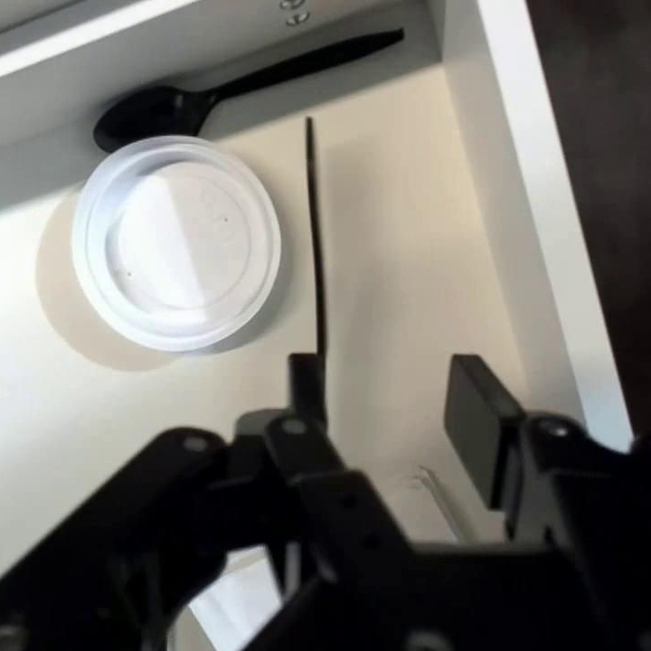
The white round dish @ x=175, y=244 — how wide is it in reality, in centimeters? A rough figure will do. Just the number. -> 9
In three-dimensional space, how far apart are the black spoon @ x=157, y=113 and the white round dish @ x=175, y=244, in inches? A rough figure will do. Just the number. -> 2
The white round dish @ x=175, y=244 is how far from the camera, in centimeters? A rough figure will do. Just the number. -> 30
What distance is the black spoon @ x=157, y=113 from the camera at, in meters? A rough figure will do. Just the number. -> 0.28
